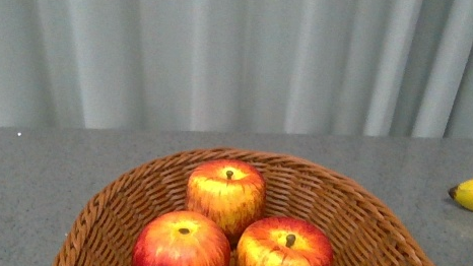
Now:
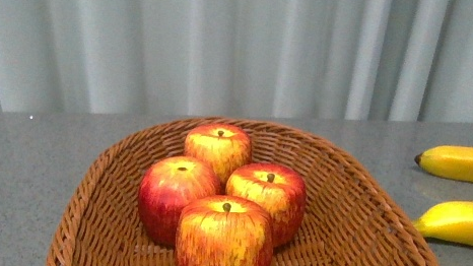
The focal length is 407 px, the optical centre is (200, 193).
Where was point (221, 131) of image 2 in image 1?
[230, 171]
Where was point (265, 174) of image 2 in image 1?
[284, 234]
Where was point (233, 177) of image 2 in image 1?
[246, 239]
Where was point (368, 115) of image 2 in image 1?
[390, 129]
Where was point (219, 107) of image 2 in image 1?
[225, 120]
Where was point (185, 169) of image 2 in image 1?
[187, 230]
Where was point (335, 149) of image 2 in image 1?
[364, 195]
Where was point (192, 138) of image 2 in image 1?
[196, 181]
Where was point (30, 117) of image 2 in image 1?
[18, 133]
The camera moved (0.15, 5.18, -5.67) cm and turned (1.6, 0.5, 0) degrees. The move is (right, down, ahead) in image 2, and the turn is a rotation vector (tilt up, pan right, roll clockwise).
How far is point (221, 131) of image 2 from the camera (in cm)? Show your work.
In image 1: (230, 171)
Lens distortion: small
Corrected for the turn = (230, 171) rotated by (-1.6, -0.5, 0) degrees = (226, 182)
Parallax in y = 182 - 131 = 51 px
Pixels from centre = 182 - 193 = -11 px
Depth = (focal length · move down - pixels from centre · move ahead) / parallax = (407 · 5.18 - (-11) · (-5.67)) / 51 = (2108.26 - 62.37) / 51 = 2045.89 / 51 = 40.1 cm
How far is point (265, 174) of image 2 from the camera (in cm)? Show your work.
In image 1: (284, 234)
Lens distortion: small
Corrected for the turn = (284, 234) rotated by (-1.6, -0.5, 0) degrees = (281, 245)
Parallax in y = 245 - 174 = 71 px
Pixels from centre = 245 - 193 = 52 px
Depth = (focal length · move down - pixels from centre · move ahead) / parallax = (407 · 5.18 - 52 · (-5.67)) / 71 = (2108.26 - (-294.84)) / 71 = 2403.1 / 71 = 33.8 cm
